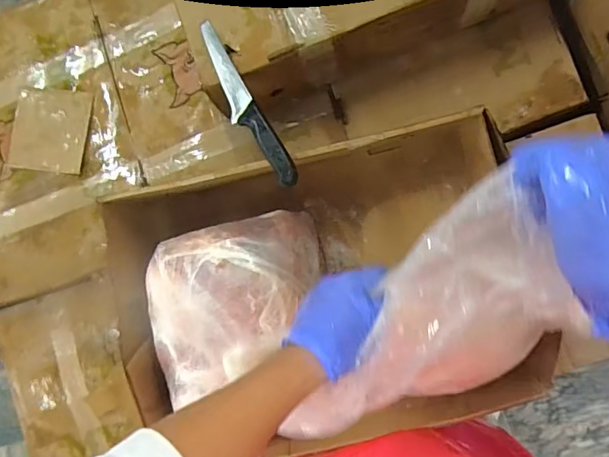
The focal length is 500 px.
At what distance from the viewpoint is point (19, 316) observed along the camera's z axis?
3.307 ft

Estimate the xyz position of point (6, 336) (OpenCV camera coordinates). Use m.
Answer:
(-0.590, 0.214, 0.985)

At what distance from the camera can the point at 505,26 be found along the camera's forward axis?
2.686ft

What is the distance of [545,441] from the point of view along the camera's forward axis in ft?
3.841

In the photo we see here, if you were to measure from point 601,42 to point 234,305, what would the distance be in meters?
0.699

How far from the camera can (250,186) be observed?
0.881 metres

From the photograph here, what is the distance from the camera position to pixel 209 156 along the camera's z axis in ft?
3.006

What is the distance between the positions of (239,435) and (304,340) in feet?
0.338

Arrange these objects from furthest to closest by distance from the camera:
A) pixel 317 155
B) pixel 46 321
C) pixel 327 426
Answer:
pixel 46 321 → pixel 317 155 → pixel 327 426

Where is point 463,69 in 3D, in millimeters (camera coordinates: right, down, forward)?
(264, -265, 828)

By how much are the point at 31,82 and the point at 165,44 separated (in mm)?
313

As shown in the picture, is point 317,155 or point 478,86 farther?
point 478,86

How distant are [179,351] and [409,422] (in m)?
0.362

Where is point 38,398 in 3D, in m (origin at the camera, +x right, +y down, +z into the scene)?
(-0.513, 0.329, 0.962)

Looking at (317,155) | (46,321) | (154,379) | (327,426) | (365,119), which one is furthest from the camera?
(46,321)

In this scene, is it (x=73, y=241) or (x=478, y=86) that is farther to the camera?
(x=73, y=241)

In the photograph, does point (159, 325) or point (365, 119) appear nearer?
point (159, 325)

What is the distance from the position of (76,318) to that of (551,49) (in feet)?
3.275

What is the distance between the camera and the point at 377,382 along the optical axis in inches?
17.33

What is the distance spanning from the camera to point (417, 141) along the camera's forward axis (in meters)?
0.832

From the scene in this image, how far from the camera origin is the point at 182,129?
0.936 metres

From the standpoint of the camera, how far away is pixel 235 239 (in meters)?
0.760

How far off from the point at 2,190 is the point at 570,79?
1.083 metres
